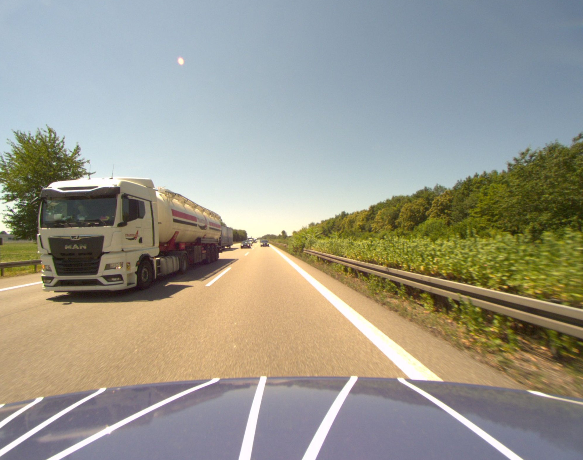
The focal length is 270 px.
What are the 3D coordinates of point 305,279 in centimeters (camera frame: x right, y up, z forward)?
(49, -206, 1105)

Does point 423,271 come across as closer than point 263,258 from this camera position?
Yes

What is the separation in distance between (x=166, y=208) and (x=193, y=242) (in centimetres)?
471

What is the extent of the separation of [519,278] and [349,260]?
623cm

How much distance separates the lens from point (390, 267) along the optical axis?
23.1 feet

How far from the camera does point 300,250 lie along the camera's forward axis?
2227cm

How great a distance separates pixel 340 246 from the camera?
12.0 metres

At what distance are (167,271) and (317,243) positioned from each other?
10.8 m

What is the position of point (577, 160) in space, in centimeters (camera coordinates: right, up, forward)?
(2783, 670, 3013)

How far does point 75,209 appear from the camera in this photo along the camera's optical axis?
817 centimetres

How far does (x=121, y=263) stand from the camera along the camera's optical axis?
23.1 ft

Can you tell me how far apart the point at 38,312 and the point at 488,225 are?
194 feet

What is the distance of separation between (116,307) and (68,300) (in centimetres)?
219

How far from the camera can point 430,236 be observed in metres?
42.5

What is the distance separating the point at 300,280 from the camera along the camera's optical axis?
34.5 ft

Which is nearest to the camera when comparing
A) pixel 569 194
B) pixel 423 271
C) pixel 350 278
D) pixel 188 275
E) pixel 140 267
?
pixel 423 271

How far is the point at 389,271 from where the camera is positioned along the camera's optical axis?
7.14 m

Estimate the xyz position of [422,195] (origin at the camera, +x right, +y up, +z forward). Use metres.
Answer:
(33.33, 8.66, 74.81)

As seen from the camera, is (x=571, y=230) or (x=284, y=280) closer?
(x=284, y=280)

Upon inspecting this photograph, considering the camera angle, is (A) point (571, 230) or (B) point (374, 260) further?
(A) point (571, 230)

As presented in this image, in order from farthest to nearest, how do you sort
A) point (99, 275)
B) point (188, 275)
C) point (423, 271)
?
point (188, 275)
point (99, 275)
point (423, 271)

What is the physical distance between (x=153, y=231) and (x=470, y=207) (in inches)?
2420

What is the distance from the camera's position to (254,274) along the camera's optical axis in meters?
12.3
